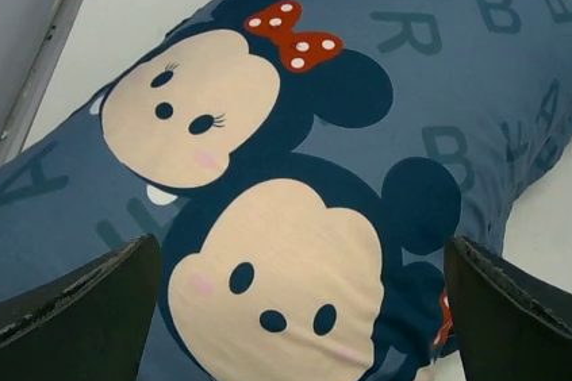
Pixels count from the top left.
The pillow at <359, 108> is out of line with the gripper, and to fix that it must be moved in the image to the left.
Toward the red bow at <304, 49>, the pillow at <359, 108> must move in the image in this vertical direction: up.
